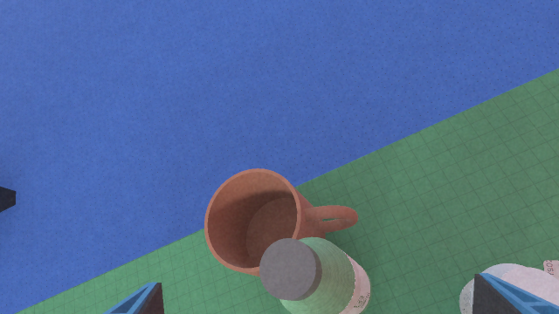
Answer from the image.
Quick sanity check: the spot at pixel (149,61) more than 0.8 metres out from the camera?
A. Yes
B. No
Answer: A.
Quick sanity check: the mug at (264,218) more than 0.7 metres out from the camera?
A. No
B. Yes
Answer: A.
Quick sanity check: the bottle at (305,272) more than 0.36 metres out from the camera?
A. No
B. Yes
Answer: A.
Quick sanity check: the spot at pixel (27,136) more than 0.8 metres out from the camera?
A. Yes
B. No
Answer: A.
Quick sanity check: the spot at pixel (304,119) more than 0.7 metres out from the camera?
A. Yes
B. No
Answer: A.
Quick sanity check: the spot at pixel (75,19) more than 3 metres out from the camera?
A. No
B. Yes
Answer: A.
